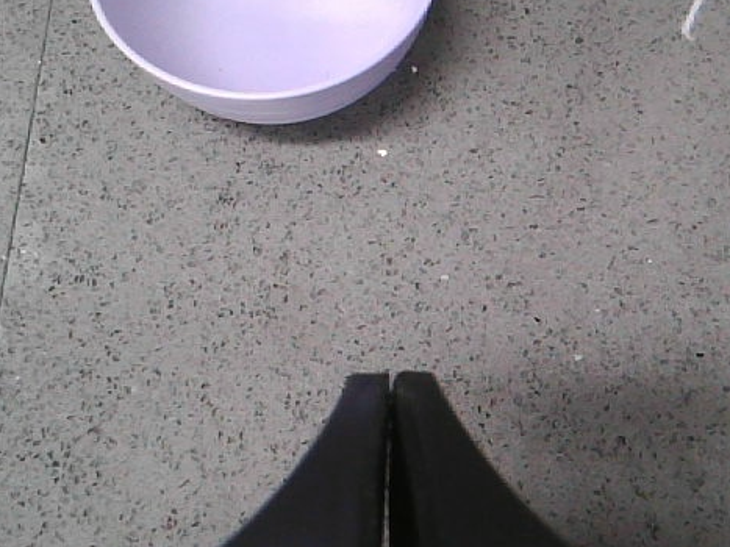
Question: What's the as-the-crow-flies distance from the point at (569, 307) to the point at (5, 469)?
a. 0.21m
b. 0.31m
Answer: a. 0.21m

Question: What is the distance between the camera and the point at (5, 469)?
a. 0.28m
b. 0.07m
c. 0.57m
d. 0.14m
Answer: a. 0.28m

Question: Range to the point at (569, 307)?
a. 0.42m
b. 0.29m
Answer: b. 0.29m

Question: Could you work out the distance between the point at (710, 135) and the point at (618, 157)?
a. 0.04m
b. 0.02m
Answer: a. 0.04m

